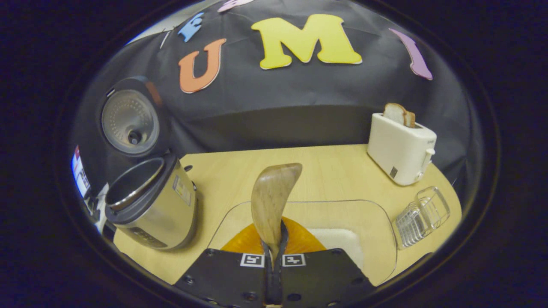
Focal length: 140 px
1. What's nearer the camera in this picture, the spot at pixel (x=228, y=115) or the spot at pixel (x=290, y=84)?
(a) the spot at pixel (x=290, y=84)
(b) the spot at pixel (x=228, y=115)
a
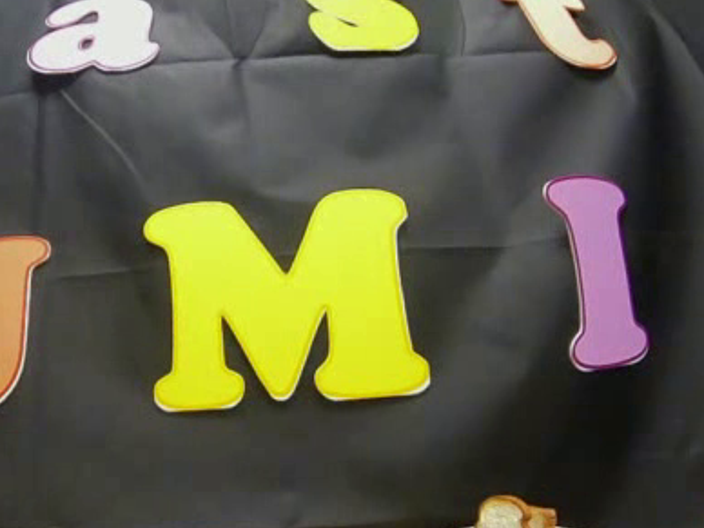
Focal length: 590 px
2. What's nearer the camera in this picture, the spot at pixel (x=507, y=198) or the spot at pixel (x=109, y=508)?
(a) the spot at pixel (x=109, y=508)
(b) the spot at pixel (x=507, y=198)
a
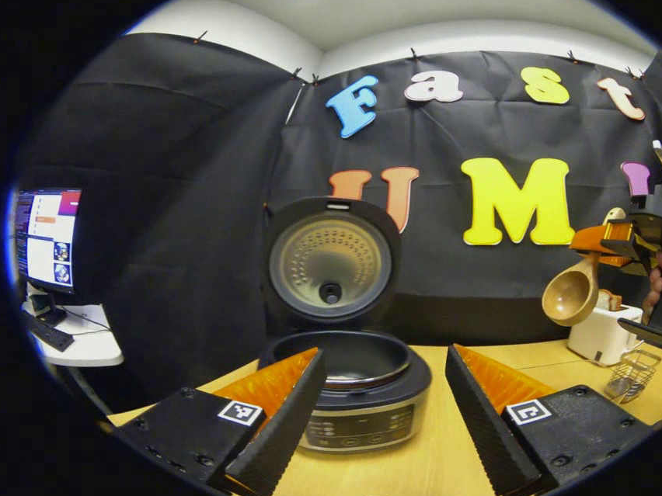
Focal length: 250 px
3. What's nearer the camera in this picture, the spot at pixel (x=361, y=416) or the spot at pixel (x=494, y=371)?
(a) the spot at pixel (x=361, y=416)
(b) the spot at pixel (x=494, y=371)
b
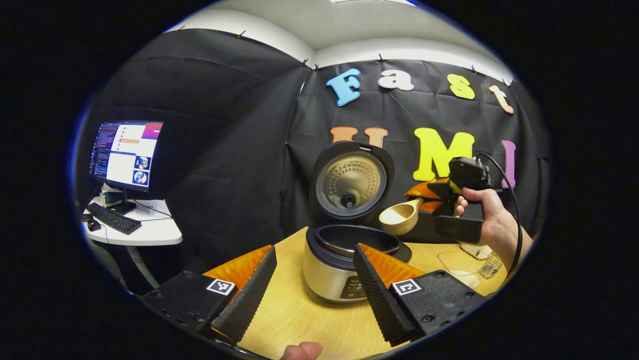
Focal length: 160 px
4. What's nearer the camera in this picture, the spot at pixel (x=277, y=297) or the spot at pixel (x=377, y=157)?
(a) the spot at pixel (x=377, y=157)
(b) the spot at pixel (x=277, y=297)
b
